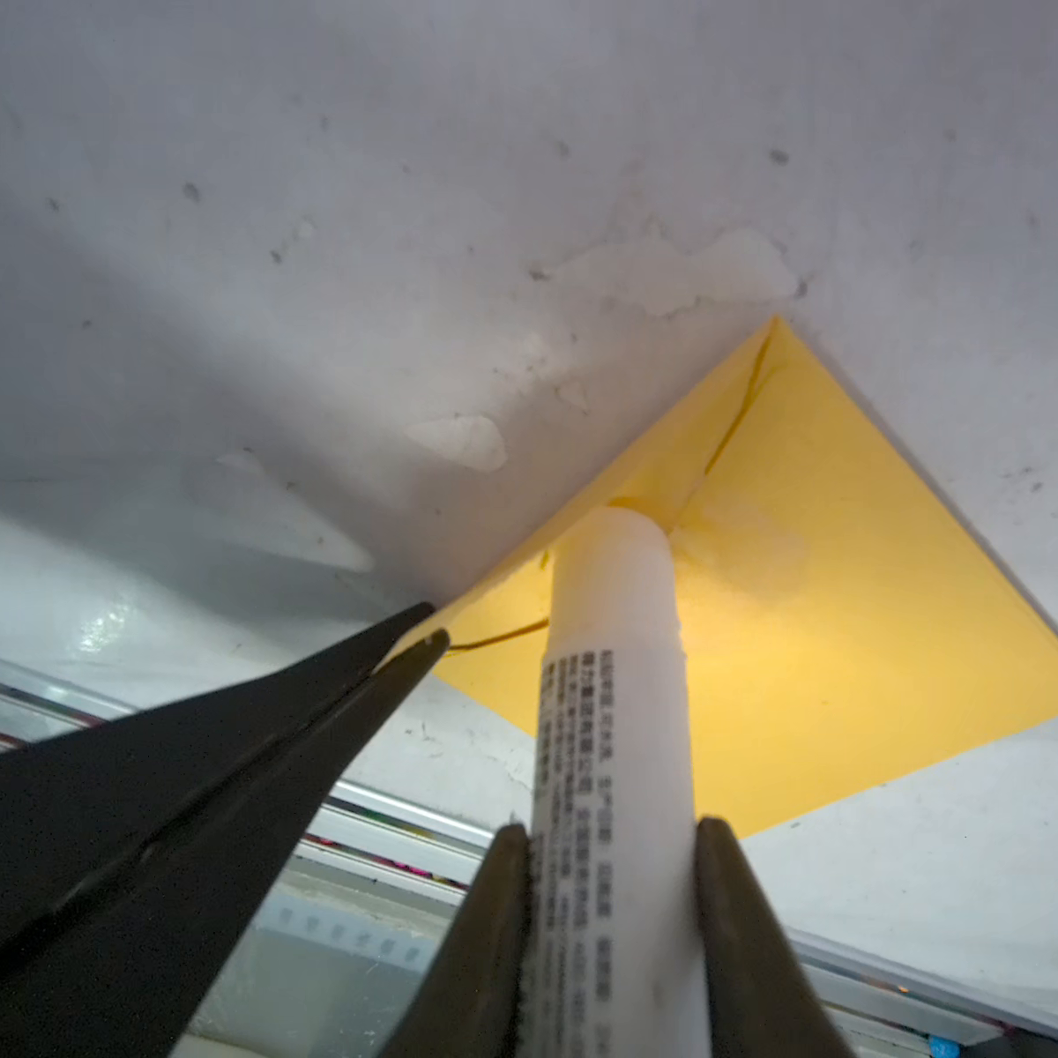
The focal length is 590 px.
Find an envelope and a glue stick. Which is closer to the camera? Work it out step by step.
Envelope: at (868, 597), depth ≈ 11.8 cm
Glue stick: at (619, 659), depth ≈ 9.1 cm
Compare the depths: 9.1 < 11.8
Closer to the camera: glue stick
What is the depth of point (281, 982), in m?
0.299
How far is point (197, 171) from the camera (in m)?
0.086
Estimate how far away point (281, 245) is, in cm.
9.1
